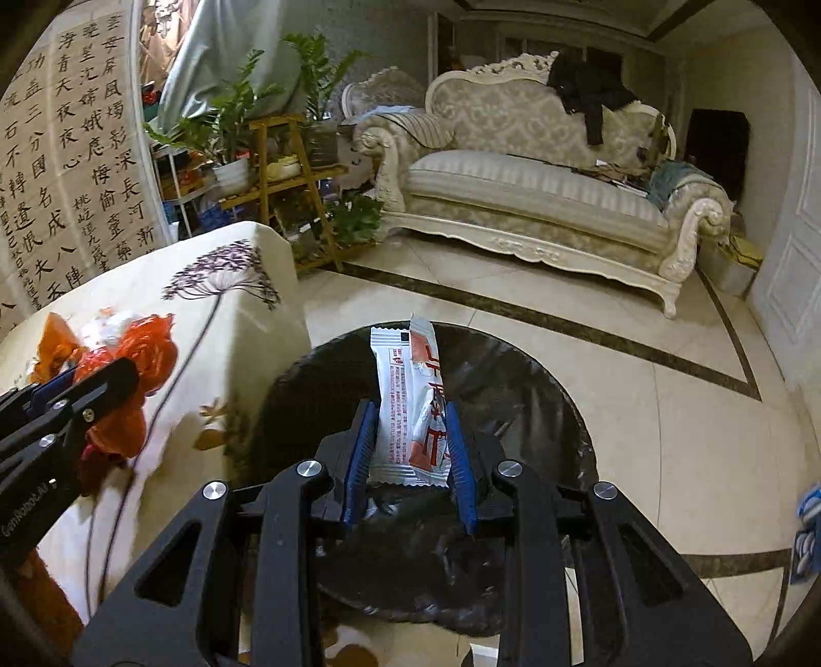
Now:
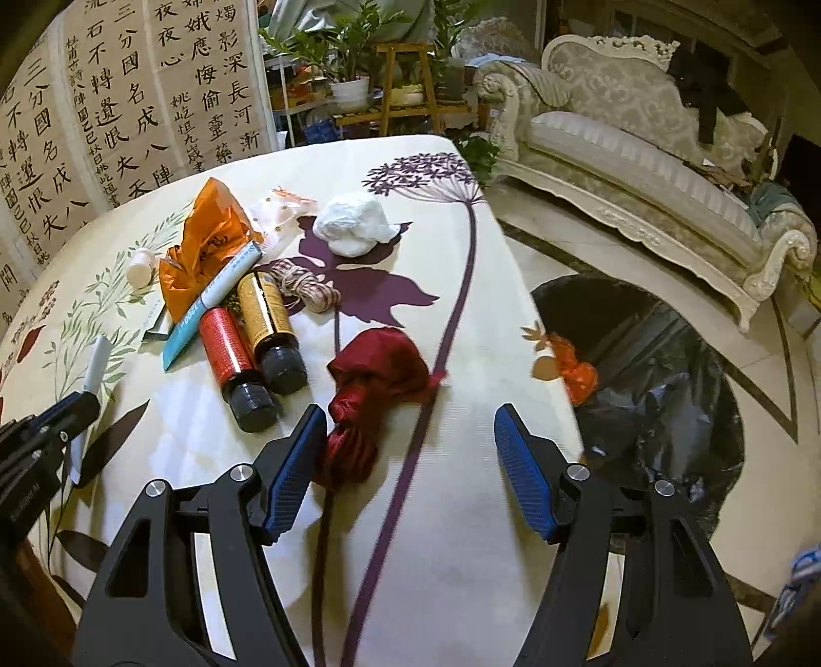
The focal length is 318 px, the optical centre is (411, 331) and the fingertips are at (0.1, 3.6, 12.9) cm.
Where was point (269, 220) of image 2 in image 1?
[94, 336]
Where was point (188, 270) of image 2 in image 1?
[45, 379]
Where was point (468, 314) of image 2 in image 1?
[172, 399]
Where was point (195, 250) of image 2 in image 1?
[47, 365]
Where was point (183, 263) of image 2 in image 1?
[42, 375]
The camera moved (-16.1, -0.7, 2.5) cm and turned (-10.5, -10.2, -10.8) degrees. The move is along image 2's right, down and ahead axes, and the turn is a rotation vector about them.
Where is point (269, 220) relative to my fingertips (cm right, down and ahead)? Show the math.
In image 1: (94, 336)
Lens distortion: too large to triangulate
Depth ≈ 21.3 cm
Right of the camera ≈ -10.8 cm
Down from the camera ≈ -8.4 cm
Offset = (right, down, depth) - fingertips = (-10.8, -8.4, 21.3) - (0.1, 3.6, 12.9) = (-10.9, -12.0, 8.4) cm
Between the fingers? no
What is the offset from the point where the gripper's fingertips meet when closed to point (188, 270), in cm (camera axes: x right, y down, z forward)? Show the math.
In image 1: (45, 379)
Lens distortion: too large to triangulate
Depth ≈ 15.8 cm
Right of the camera ≈ -13.8 cm
Down from the camera ≈ -3.8 cm
Offset = (right, down, depth) - fingertips = (-13.8, -3.8, 15.8) - (0.1, 3.6, 12.9) = (-13.9, -7.4, 2.9) cm
Between the fingers? no
